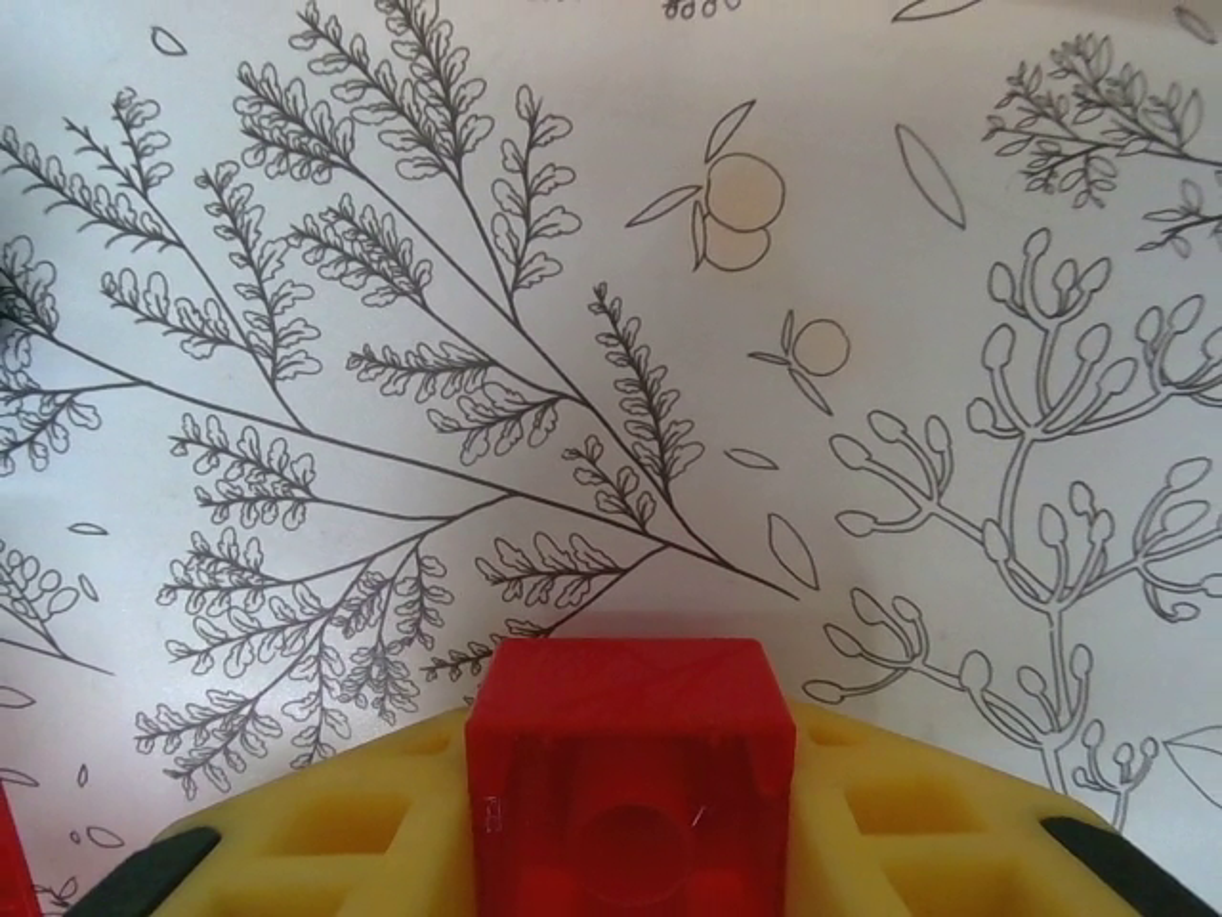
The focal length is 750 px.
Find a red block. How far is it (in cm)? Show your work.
Pixel: (631, 763)
Edge pixels: (468, 777), (791, 777)
Apparent size = 791 − 468 = 323 px
Physical size ≈ 3.2 cm
Depth = focal length × physical size ÷ apparent size = 750 × 3.2 ÷ 323 = 7.4 cm
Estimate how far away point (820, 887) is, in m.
0.063
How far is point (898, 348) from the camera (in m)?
0.090
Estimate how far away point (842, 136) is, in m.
0.086
